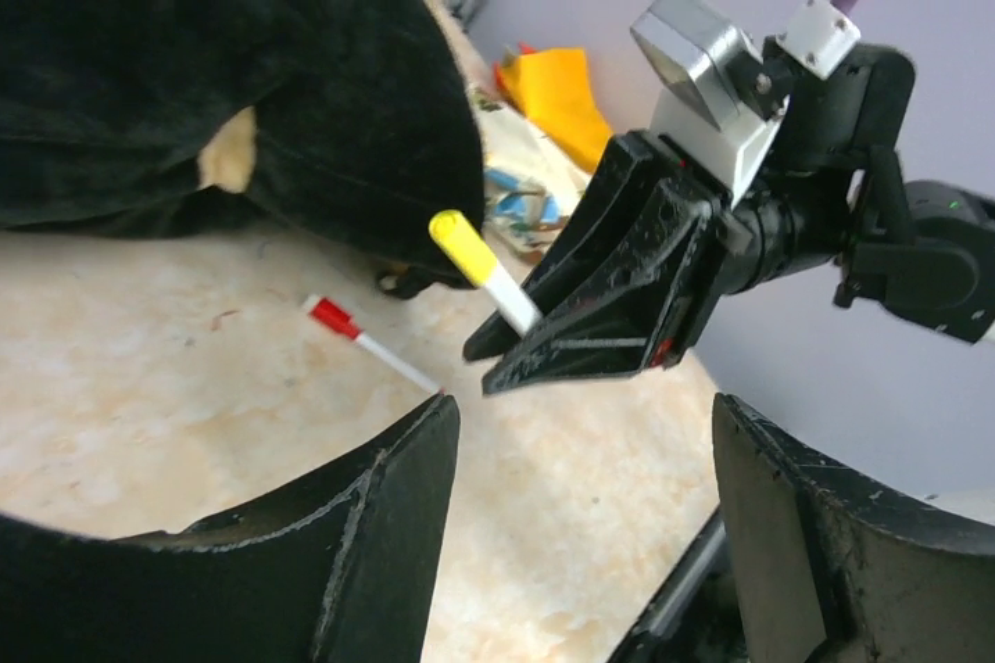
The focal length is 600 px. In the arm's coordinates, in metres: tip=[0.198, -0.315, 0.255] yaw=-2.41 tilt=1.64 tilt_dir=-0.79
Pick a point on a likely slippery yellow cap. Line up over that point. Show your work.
Likely slippery yellow cap: pixel (458, 239)
Going straight down, the gripper lands at: (267, 654)
Error right in the image ≈ -0.030 m, after correcting for the viewing angle (in raw pixels, the point is right of the landing spot)
Error up in the image ≈ 0.082 m
Image right, in the arm's axes = (cos(yaw), sin(yaw)) = (cos(-2.41), sin(-2.41)) = (-0.744, -0.668)
Image up, in the arm's axes = (-sin(yaw), cos(yaw)) = (0.668, -0.744)
Move = error right * image right + error up * image up = -0.030 * (-0.744, -0.668) + 0.082 * (0.668, -0.744) = (0.077, -0.041) m
New position = tip + move = (0.198, -0.315) + (0.077, -0.041) = (0.275, -0.356) m
Distance to move = sqrt(0.077^2 + (-0.041)^2) = 0.087 m
Lined up already (within 0.02 m)? 0.087 >= 0.02, so no
